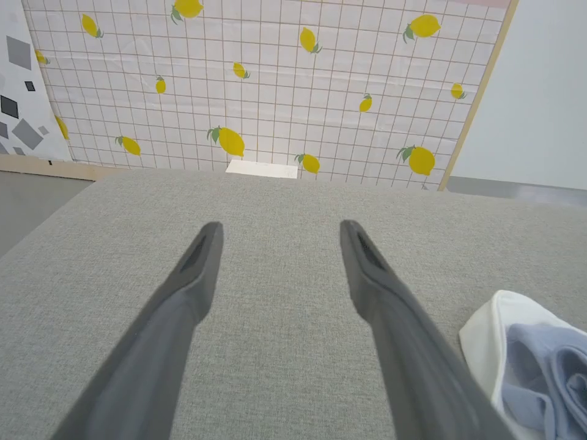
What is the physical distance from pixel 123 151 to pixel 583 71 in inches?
60.14

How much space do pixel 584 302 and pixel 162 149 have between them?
3.391 feet

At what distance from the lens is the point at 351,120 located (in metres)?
0.89

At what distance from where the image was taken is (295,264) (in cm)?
30.0

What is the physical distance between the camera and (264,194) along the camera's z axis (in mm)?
411

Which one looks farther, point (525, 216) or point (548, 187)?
point (548, 187)

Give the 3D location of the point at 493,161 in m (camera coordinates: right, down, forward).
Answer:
(0.738, -0.220, 1.145)

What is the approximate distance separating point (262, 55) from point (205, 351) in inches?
31.07

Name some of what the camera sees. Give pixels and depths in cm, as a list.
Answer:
- garment [570, 373]: 18.9 cm

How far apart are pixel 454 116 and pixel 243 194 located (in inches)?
29.42

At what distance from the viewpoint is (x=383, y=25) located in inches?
29.32

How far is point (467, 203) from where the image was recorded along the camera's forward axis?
43.9cm

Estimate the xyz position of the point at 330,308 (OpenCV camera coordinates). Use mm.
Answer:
(31, 76, 261)

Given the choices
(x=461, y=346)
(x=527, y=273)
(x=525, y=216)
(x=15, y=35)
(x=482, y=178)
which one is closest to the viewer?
(x=461, y=346)

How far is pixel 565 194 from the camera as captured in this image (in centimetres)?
121.3

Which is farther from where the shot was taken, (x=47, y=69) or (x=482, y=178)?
(x=482, y=178)

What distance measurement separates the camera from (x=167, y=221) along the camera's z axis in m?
0.34

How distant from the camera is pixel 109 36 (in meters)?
0.76
